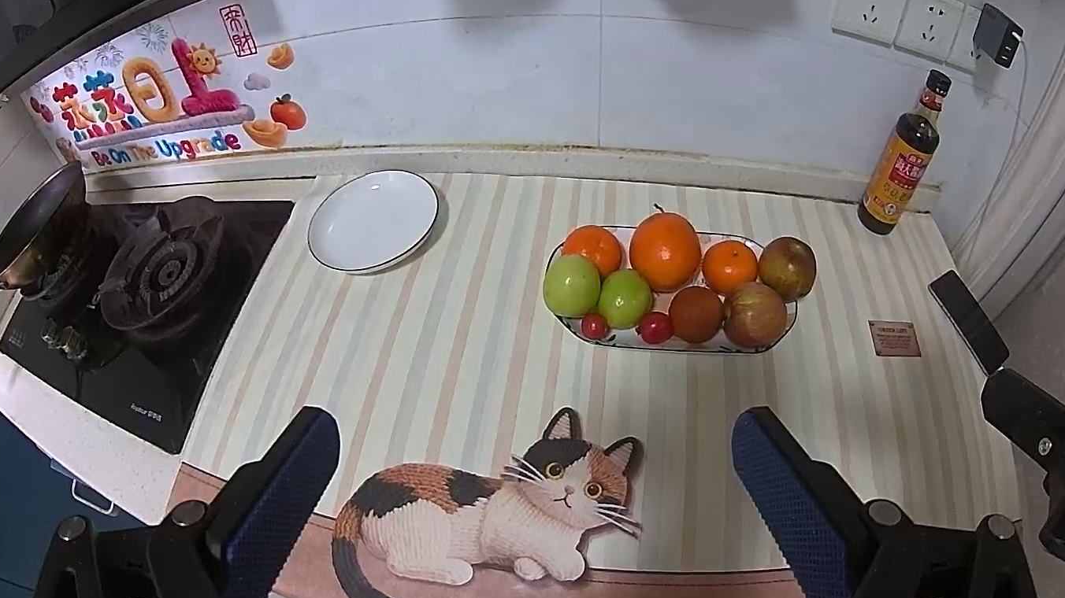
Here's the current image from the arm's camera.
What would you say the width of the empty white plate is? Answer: About 17.7 cm.
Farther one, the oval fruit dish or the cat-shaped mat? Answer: The oval fruit dish is further away.
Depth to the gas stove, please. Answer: It's about 53.6 cm away.
